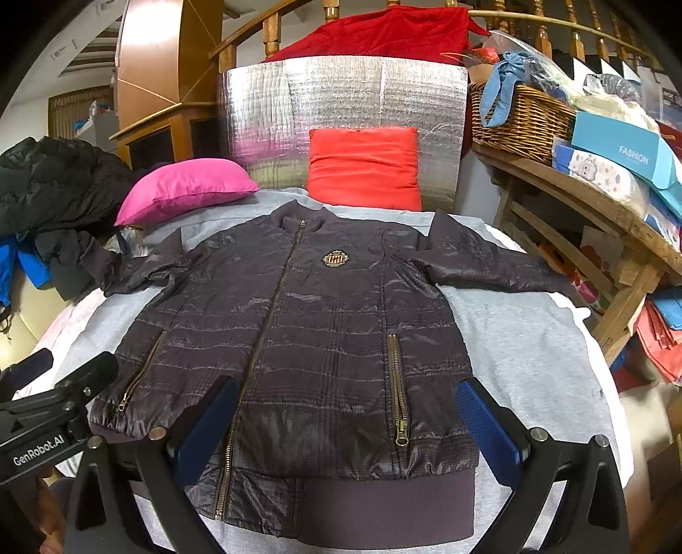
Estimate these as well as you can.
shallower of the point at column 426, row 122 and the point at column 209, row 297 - The point at column 209, row 297.
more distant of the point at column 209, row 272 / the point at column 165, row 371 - The point at column 209, row 272.
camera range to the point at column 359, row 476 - 19.1 centimeters.
